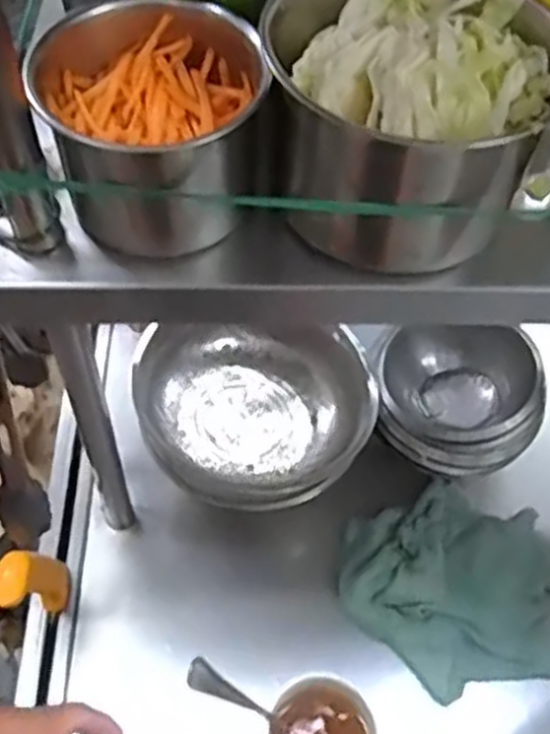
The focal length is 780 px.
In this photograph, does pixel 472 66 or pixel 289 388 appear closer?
pixel 472 66

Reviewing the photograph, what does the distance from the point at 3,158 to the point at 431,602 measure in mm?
532

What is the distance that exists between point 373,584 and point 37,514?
11.88 inches

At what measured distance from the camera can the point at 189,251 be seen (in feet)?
1.388

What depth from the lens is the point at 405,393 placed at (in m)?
0.771

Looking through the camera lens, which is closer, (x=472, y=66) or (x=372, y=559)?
(x=472, y=66)

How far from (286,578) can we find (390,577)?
117 millimetres

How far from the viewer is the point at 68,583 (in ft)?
2.396

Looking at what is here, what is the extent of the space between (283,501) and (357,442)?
0.083 metres

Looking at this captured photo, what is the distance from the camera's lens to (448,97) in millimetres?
378

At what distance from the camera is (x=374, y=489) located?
2.716 feet

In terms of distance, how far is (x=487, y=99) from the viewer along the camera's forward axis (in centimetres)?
37.6

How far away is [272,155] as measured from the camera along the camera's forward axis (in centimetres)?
40.7

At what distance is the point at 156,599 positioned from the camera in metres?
0.750

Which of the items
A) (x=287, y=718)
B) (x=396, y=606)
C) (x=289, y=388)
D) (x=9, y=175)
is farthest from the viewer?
(x=289, y=388)

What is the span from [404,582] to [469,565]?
0.206 ft

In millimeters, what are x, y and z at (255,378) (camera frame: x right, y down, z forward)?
(-19, 11, 786)

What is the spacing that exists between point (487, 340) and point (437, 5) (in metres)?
0.402

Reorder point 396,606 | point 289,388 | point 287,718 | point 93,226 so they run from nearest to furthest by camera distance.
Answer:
point 93,226 < point 287,718 < point 396,606 < point 289,388

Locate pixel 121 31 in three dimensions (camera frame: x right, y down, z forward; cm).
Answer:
(-8.4, -18.3, 41.1)

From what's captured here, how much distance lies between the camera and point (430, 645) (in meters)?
0.701

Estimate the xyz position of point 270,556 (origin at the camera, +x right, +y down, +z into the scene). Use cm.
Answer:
(-0.4, 18.5, 79.3)

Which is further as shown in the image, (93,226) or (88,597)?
(88,597)
